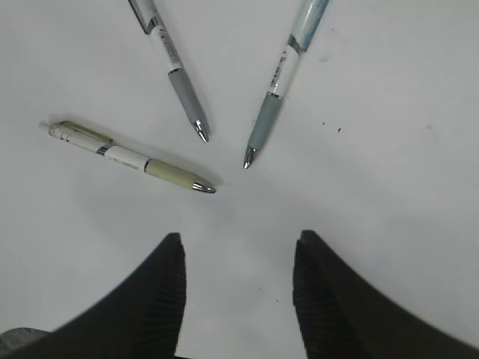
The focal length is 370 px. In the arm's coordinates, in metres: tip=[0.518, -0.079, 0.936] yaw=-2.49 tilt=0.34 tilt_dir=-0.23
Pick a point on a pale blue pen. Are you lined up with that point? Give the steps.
Pale blue pen: at (288, 63)
Going straight down, the gripper lands at: (278, 166)
Gap right in the picture: about 0.006 m
Gap up in the picture: about 0.072 m
Picture right, in the arm's axes = (cos(yaw), sin(yaw)) = (cos(-2.49), sin(-2.49)) = (-0.795, -0.606)
Picture up, in the arm's axes = (-sin(yaw), cos(yaw)) = (0.606, -0.795)
Move = gap right * picture right + gap up * picture up = 0.006 * (-0.795, -0.606) + 0.072 * (0.606, -0.795) = (0.039, -0.061) m
Target = tip + move = (0.518, -0.079) + (0.039, -0.061) = (0.557, -0.140) m
Length of the move = sqrt(0.039^2 + (-0.061)^2) = 0.072 m
Lined up (within 0.02 m)? 0.072 >= 0.02, so no
